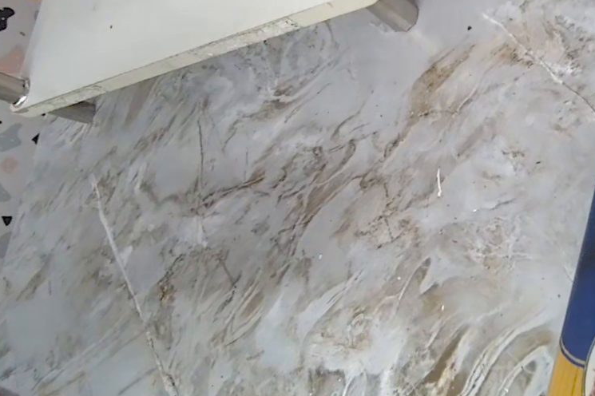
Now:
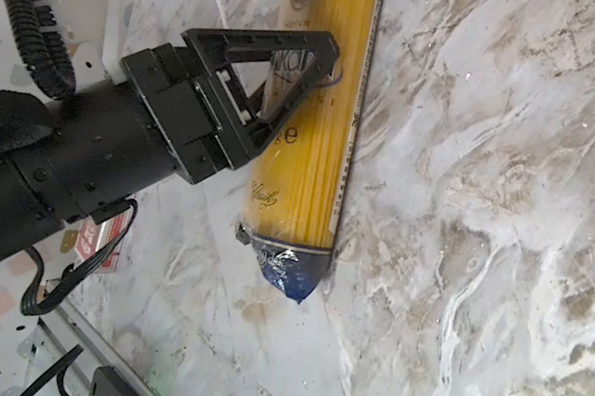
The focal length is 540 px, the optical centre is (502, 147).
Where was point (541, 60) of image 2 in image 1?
[368, 238]
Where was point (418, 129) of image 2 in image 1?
[286, 303]
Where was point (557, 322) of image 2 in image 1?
out of view
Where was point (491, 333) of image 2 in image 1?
out of view
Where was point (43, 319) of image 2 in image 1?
out of view
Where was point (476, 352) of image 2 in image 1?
out of view
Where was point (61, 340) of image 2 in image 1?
out of view
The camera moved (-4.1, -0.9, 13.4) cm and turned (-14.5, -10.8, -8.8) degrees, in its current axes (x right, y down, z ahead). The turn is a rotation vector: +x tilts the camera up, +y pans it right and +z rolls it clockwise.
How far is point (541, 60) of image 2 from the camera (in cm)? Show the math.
In image 1: (368, 238)
Lens distortion: small
Without the rotation = (368, 238) rotated by (14.5, 10.8, 8.8) degrees = (472, 87)
Disparity in x = 472 − 541 = -69 px
Pixels from centre = 472 − 502 = -30 px
Depth = (focal length × move right − pixels from centre × move ahead) / disparity = (540 × (-4.1) − (-30) × 13.4) / (-69) = (-2214 − (-402)) / (-69) = -1812 / (-69) = 26.3 cm
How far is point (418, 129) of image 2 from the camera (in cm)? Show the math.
In image 1: (286, 303)
Lens distortion: small, but non-square pixels can throw off triangulation
Depth ≈ 30.2 cm
